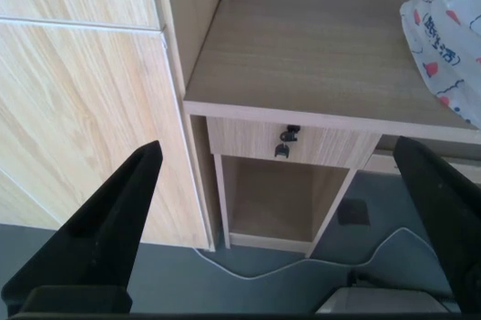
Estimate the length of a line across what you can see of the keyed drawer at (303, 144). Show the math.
Physical size ≈ 28.7 cm
Opposite edges: (210, 135), (372, 151)
Apparent size = √((372 − 210)² + (151 − 135)²) = 163 px
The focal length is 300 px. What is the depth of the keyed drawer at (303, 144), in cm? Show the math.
Distance = focal length × physical size ÷ apparent size = 300 × 28.7 ÷ 163 = 52.8 cm
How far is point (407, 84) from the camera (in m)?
0.495
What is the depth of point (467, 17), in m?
0.381
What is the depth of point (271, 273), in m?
1.029
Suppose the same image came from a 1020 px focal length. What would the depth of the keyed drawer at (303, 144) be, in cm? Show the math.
Distance = focal length × physical size ÷ apparent size = 1020 × 28.7 ÷ 163 = 179.6 cm
